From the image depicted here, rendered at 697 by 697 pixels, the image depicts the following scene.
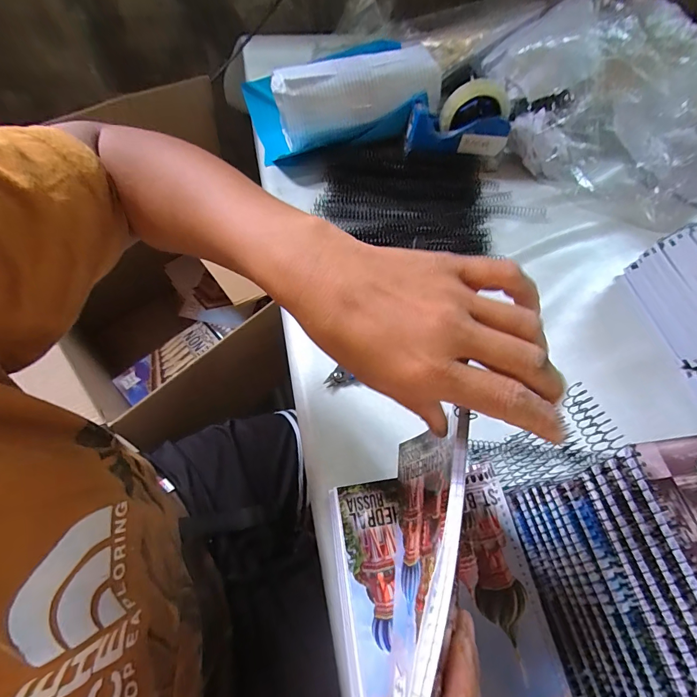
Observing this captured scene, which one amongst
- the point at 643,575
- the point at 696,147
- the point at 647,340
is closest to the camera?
the point at 643,575

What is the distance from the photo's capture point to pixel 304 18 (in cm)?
80.9

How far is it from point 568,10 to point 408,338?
27.46 inches

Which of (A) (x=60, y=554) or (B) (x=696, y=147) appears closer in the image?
(A) (x=60, y=554)

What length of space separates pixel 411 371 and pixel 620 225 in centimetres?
62.9

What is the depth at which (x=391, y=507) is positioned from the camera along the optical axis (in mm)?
319

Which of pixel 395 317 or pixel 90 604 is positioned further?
pixel 90 604

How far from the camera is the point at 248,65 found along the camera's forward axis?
0.819 m

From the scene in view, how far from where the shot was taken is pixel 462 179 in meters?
0.607

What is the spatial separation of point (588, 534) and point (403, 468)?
140 mm

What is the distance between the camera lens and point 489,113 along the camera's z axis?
577 mm

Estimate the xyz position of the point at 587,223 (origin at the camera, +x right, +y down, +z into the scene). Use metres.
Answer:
(0.379, -0.198, 0.593)

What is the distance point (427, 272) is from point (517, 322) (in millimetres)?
48

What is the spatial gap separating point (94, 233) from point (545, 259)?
52.9cm

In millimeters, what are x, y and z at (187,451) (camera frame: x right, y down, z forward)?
(-220, 141, 511)

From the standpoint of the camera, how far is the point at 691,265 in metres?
0.451

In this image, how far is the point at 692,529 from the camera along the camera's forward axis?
8.47 inches

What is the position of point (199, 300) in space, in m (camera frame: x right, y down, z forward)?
(-0.322, -0.105, 0.810)

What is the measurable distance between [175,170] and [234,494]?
0.382 metres

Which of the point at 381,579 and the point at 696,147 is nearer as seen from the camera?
the point at 381,579

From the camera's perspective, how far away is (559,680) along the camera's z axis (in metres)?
0.271

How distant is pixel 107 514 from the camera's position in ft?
0.766

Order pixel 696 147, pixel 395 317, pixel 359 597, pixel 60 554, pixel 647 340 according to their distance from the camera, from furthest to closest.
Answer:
pixel 696 147, pixel 647 340, pixel 359 597, pixel 60 554, pixel 395 317
